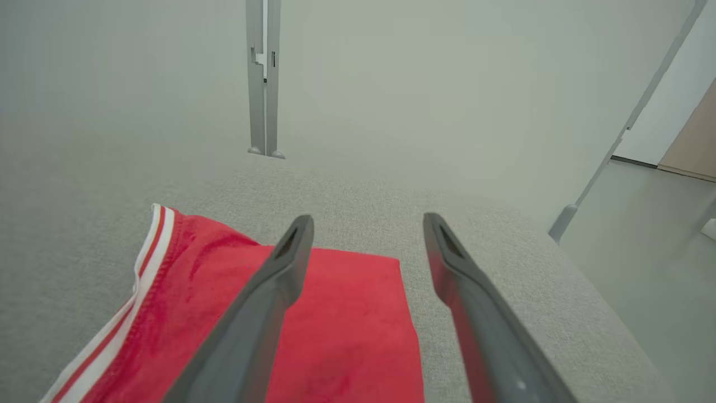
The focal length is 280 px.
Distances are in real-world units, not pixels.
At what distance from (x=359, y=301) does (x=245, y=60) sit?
2.303ft

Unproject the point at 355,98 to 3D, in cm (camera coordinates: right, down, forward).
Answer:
(0.0, -27.4, 73.1)

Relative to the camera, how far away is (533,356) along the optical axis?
5.6cm

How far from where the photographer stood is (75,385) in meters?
0.150

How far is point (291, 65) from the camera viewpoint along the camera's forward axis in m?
0.697

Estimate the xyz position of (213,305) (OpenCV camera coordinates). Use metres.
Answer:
(-0.102, 0.075, 0.196)

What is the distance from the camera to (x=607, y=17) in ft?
2.009

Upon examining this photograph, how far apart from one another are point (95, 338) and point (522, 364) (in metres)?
0.241

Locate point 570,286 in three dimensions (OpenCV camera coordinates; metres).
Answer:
(0.258, 0.102, 0.322)

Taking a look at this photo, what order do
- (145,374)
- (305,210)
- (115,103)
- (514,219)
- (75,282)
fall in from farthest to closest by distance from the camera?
(115,103)
(514,219)
(305,210)
(75,282)
(145,374)

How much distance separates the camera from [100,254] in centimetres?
23.2

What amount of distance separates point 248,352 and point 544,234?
0.488 metres

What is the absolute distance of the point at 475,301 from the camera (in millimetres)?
71

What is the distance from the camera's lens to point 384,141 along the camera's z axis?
790mm

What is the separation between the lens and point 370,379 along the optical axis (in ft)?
0.575

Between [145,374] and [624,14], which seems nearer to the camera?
[145,374]

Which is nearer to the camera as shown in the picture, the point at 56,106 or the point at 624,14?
the point at 624,14

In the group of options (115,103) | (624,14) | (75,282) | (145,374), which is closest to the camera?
(145,374)

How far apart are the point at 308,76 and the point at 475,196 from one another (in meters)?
0.510

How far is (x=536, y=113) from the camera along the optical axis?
2.402ft

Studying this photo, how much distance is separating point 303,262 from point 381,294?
0.516ft

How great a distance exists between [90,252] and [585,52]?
0.996 metres

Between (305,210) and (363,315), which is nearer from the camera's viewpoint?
(363,315)
